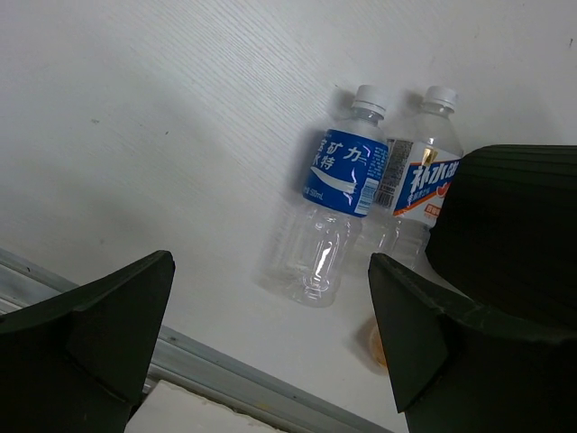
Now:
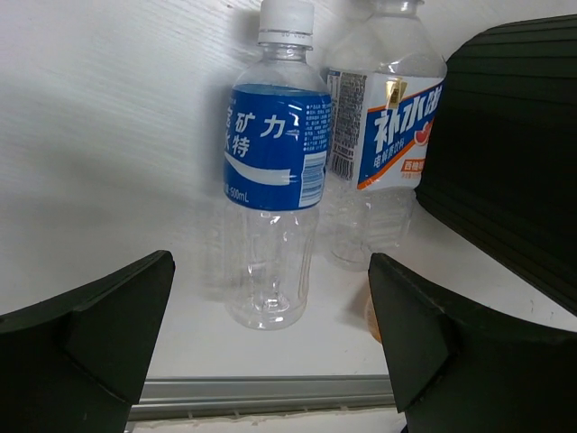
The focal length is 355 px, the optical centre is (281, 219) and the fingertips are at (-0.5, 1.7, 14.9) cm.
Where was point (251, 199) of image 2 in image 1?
[324, 198]
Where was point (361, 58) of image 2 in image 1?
[410, 132]
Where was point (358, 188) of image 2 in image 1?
[393, 215]
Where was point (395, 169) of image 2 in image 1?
[420, 207]
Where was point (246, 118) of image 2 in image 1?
[336, 146]
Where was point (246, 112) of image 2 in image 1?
[337, 142]
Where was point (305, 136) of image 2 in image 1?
[370, 165]
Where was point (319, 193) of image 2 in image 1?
[368, 209]
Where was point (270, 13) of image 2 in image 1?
[363, 92]
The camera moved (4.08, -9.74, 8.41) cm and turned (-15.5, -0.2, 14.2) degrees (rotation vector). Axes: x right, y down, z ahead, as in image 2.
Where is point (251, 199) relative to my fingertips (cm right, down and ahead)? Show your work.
Same point in image 1: (324, 198)
Lens distortion: small
Without the rotation = (324, 198) rotated by (15.5, 0.2, -14.2) degrees = (309, 88)
Shift in y = 88 - 199 = -111 px
Pixels from centre = 88 - 219 = -131 px
Depth = (focal length × move down - pixels from centre × move ahead) / shift = (355 × (-9.74) - (-131) × 8.41) / (-111) = (-3457.7 - (-1101.71)) / (-111) = -2355.99 / (-111) = 21.2 cm
Right of the camera = (x - centre x) × depth / focal length = (251 - 281) × 21.2 / 355 = -1.8 cm
Down from the camera = (y - centre y) × depth / focal length = (199 - 219) × 21.2 / 355 = -1.2 cm
Offset = (right, down, depth) - fingertips = (-1.8, -1.2, 21.2) - (-0.5, 1.7, 14.9) = (-1.3, -2.9, 6.3) cm
Between the fingers? no
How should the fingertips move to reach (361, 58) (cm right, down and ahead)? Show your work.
Same point in image 1: (410, 132)
Lens distortion: small
Without the rotation = (410, 132) rotated by (15.5, 0.2, -14.2) degrees = (386, -14)
Shift in y = -14 - 58 = -72 px
Pixels from centre = -14 - 219 = -233 px
Depth = (focal length × move down - pixels from centre × move ahead) / shift = (355 × (-9.74) - (-233) × 8.41) / (-72) = (-3457.7 - (-1959.53)) / (-72) = -1498.17 / (-72) = 20.8 cm
Right of the camera ≈ 4.7 cm
Down from the camera ≈ -9.6 cm
Offset = (right, down, depth) - fingertips = (4.7, -9.6, 20.8) - (-0.5, 1.7, 14.9) = (5.2, -11.3, 5.9) cm
Between the fingers? no
